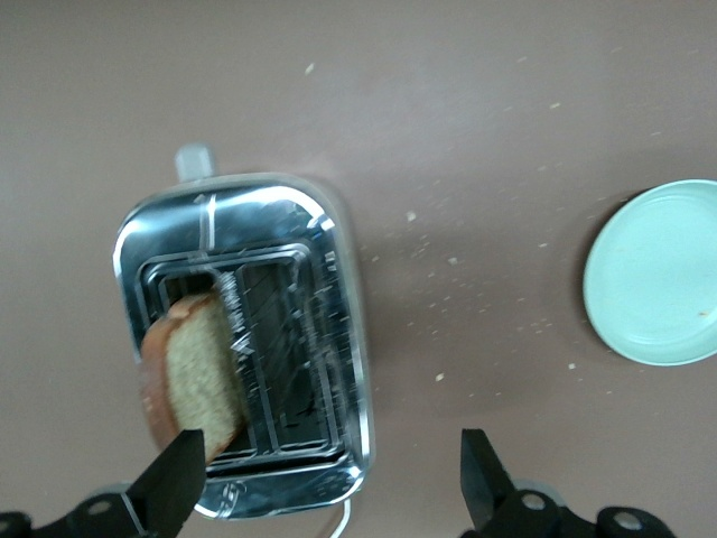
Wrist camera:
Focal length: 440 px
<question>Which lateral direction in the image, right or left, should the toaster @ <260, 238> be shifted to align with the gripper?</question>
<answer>Right</answer>
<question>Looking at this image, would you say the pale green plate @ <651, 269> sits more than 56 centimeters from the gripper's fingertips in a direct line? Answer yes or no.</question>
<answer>No</answer>
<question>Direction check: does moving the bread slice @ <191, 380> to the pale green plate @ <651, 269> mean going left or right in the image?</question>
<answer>Right</answer>
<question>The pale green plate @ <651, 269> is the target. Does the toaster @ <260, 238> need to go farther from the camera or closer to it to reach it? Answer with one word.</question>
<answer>Farther</answer>
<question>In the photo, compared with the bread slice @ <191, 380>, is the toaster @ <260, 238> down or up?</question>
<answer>Up</answer>
